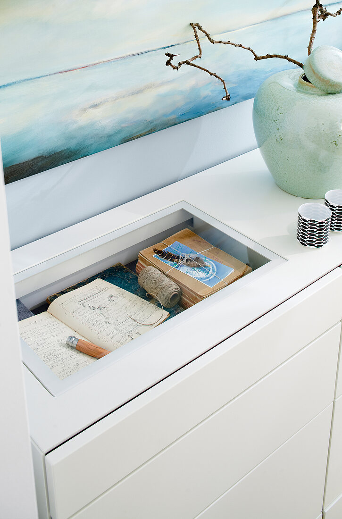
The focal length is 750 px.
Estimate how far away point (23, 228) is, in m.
1.749
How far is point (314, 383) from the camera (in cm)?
174.3
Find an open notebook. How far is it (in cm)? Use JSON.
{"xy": [88, 323], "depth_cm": 155.6}
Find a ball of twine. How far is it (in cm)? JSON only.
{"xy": [160, 286], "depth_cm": 162.0}
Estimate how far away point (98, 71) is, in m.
1.690
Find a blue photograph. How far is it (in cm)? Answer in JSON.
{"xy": [199, 268], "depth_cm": 167.3}
